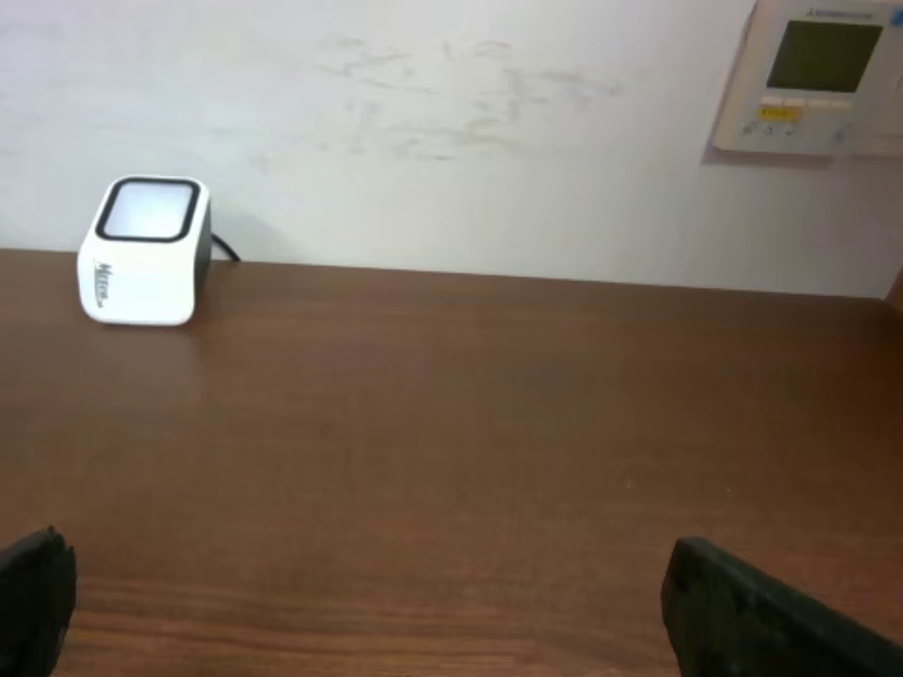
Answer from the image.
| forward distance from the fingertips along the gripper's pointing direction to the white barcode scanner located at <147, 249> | 0.390 m |
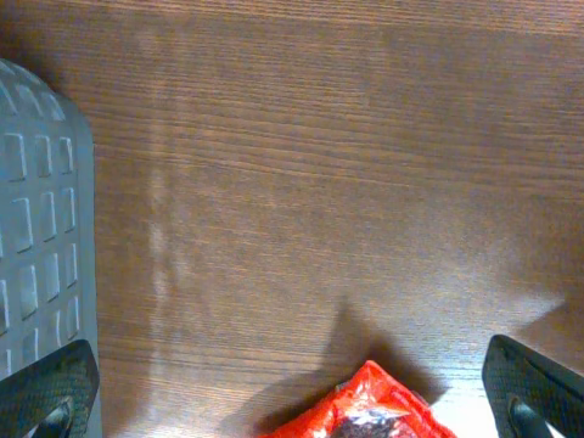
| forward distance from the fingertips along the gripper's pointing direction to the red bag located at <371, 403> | 0.119 m |
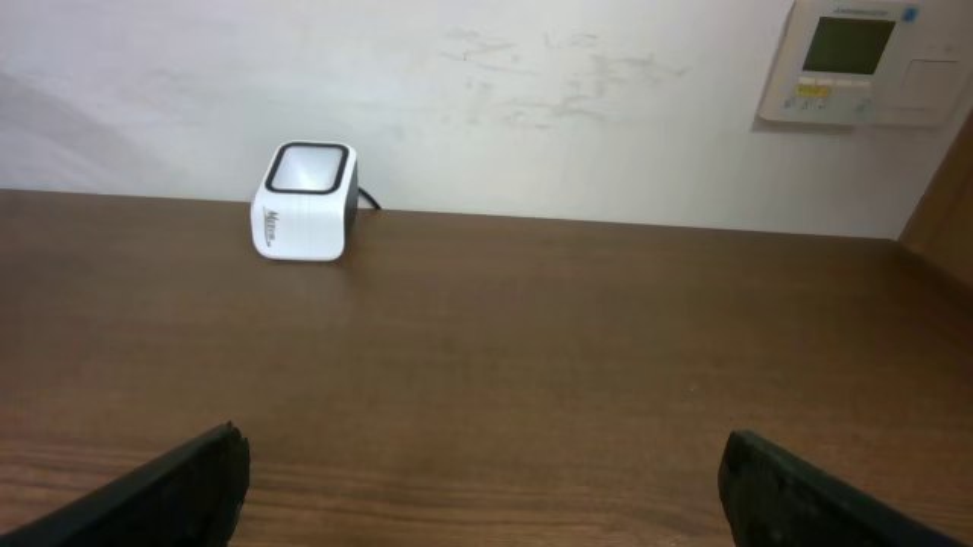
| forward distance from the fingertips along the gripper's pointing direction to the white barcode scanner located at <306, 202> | 0.387 m |
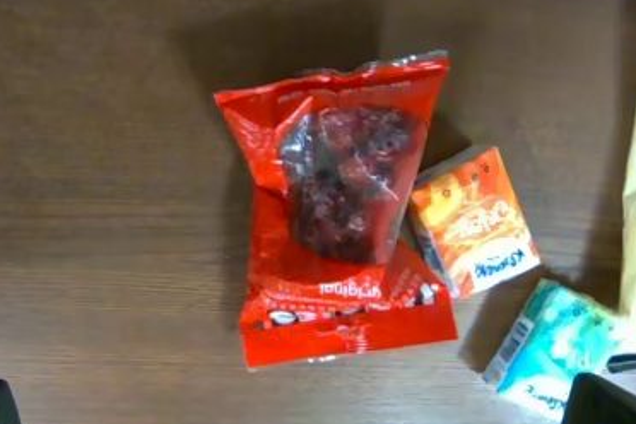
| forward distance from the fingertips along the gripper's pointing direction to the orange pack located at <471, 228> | 0.196 m |
